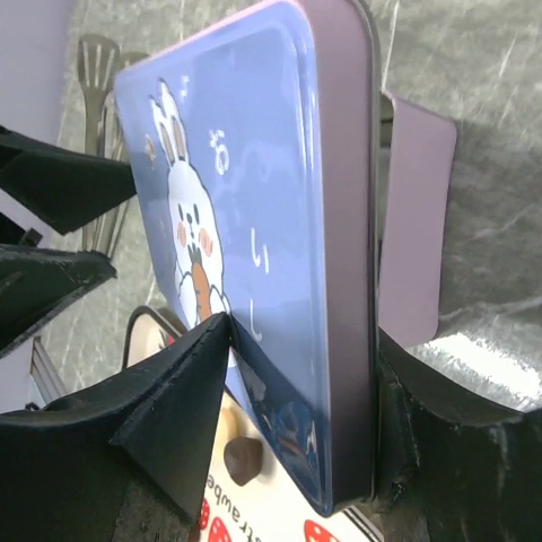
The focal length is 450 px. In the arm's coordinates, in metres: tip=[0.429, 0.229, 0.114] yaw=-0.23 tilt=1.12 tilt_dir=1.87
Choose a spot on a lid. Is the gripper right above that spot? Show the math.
Lid: at (246, 121)
Going straight down, the gripper lands at: (405, 311)
Gap right in the image: about 0.037 m (measured parallel to the ground, though from here the point appears left of the landing spot)
Gap up in the image: about 0.049 m
Image right, in the arm's axes = (cos(yaw), sin(yaw)) = (cos(-0.23), sin(-0.23)) = (0.974, -0.228)
Image up, in the arm's axes = (-sin(yaw), cos(yaw)) = (0.228, 0.974)
Move = gap right * image right + gap up * image up = 0.037 * (0.974, -0.228) + 0.049 * (0.228, 0.974) = (0.047, 0.039) m
New position = tip + move = (0.429, 0.229) + (0.047, 0.039) = (0.476, 0.268) m
Distance to move = sqrt(0.047^2 + 0.039^2) = 0.061 m
Lined up (within 0.02 m)? 0.061 >= 0.02, so no
